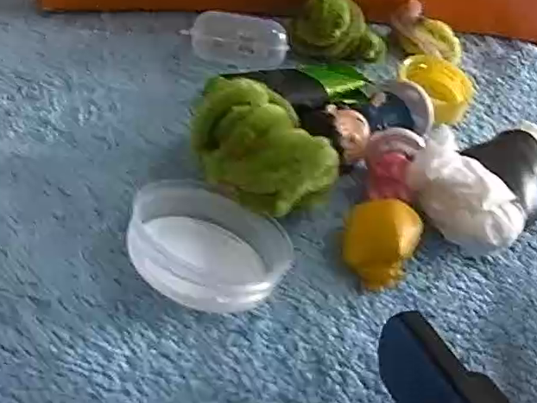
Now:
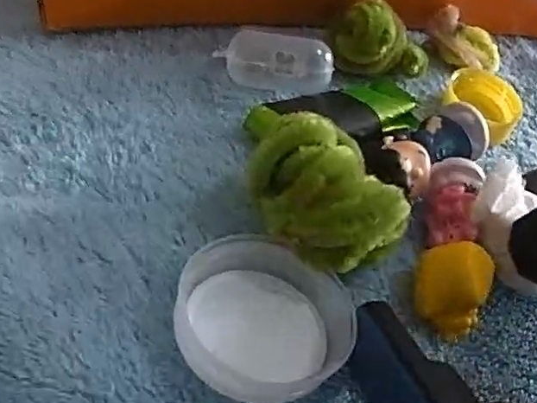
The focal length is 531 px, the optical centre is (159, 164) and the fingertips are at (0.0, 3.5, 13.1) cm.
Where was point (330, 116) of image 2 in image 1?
[272, 84]
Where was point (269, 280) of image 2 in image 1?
[208, 221]
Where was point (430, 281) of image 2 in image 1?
[357, 233]
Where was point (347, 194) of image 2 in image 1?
[274, 144]
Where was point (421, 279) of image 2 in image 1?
[350, 231]
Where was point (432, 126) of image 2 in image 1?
[377, 101]
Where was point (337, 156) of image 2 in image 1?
[267, 113]
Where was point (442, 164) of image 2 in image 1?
[383, 134]
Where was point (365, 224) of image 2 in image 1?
[291, 170]
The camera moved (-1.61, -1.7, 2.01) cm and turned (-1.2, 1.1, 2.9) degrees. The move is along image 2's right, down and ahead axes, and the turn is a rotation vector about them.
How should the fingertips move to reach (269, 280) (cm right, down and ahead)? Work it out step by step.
In image 1: (208, 221)
Lens distortion: small
Without the rotation = (208, 221) rotated by (1.2, -1.1, -2.9) degrees = (200, 207)
Parallax in y = 207 − 280 = -73 px
Pixels from centre = 207 − 164 = 43 px
Depth = (focal length × move down − pixels from centre × move ahead) / parallax = (531 × (-1.7) − 43 × 2.01) / (-73) = (-902.7 − 86.43) / (-73) = -989.13 / (-73) = 13.5 cm
Right of the camera ≈ 2.9 cm
Down from the camera ≈ 3.1 cm
Offset = (right, down, depth) − fingertips = (2.9, 3.1, 13.5) − (0.0, 3.5, 13.1) = (2.9, -0.4, 0.4) cm
Between the fingers? maybe
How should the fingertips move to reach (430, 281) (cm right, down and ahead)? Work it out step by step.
In image 1: (357, 233)
Lens distortion: too large to triangulate
Depth ≈ 11.6 cm
Right of the camera ≈ 6.6 cm
Down from the camera ≈ 2.9 cm
Offset = (right, down, depth) − fingertips = (6.6, 2.9, 11.6) − (0.0, 3.5, 13.1) = (6.6, -0.6, -1.5) cm
Between the fingers? no
